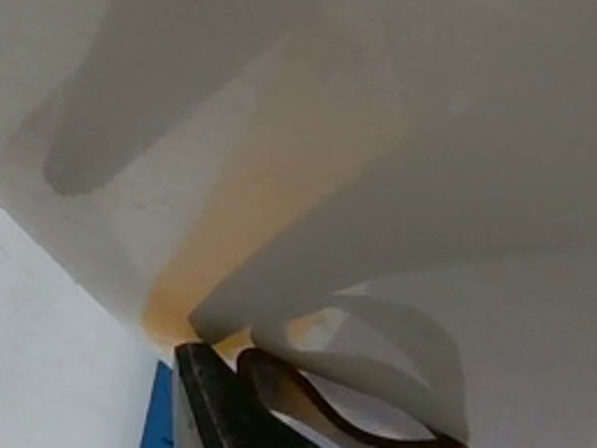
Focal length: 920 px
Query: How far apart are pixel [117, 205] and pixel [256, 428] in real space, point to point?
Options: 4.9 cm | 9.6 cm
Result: 4.9 cm
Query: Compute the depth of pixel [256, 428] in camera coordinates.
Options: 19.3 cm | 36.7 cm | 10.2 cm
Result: 10.2 cm
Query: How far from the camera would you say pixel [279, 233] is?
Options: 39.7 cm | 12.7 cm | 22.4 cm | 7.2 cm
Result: 12.7 cm
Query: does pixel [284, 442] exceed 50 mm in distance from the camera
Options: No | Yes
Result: Yes
